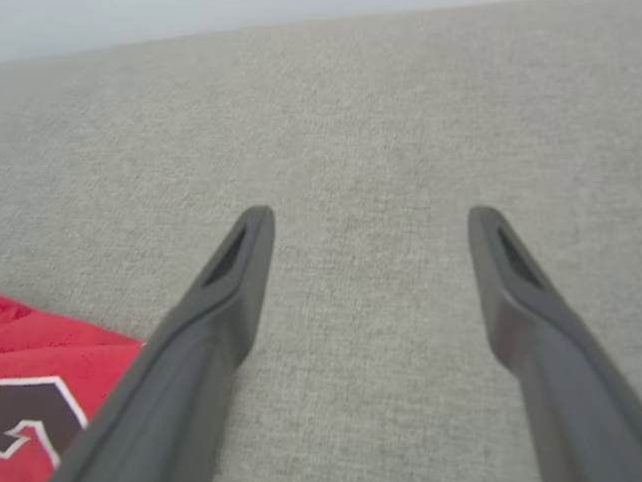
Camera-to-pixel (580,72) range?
roughly 270 mm
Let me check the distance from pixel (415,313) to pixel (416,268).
roughly 22 mm
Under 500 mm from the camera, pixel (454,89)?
yes
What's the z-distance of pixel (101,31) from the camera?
roughly 673 mm
